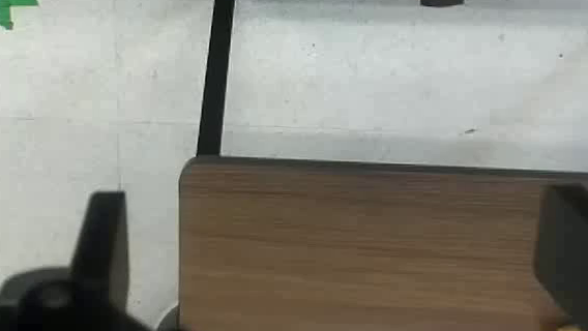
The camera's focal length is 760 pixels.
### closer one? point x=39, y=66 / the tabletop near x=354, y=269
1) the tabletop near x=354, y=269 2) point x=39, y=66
1)

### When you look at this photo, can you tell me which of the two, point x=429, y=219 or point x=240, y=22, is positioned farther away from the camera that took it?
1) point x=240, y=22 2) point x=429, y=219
1)

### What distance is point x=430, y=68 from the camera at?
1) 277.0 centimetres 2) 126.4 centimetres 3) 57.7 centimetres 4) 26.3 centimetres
2)

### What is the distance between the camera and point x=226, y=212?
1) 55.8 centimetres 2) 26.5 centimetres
1)

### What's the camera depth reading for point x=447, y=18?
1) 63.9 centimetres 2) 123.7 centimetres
2)

